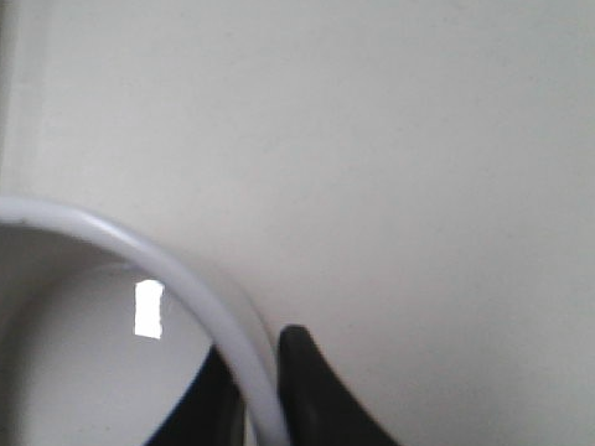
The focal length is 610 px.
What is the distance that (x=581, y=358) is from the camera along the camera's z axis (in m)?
0.20

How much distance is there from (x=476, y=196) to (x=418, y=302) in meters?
0.04

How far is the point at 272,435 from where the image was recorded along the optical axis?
0.293 ft

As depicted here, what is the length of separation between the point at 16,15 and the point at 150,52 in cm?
4.3

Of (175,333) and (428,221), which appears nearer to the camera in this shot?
(175,333)

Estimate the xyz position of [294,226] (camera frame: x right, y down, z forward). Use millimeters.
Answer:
(-1, 1, 194)

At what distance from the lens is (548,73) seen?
0.696ft

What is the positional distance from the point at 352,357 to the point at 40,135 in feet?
0.39

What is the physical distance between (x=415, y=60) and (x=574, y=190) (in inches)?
2.64

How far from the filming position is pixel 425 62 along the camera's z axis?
207 millimetres

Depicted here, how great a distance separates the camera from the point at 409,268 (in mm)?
197

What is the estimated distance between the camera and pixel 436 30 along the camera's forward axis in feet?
0.69

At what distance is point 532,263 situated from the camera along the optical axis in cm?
20.3

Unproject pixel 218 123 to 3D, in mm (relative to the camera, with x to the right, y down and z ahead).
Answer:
(-25, -32, 194)

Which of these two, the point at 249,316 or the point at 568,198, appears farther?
the point at 568,198

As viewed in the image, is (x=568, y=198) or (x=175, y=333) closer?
(x=175, y=333)

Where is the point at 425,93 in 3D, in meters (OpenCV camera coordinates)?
(0.042, -0.043, 0.205)

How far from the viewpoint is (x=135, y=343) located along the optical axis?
17.1 cm

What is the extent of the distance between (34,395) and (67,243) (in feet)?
0.17

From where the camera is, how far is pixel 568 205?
207mm

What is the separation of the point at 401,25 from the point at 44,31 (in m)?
0.12
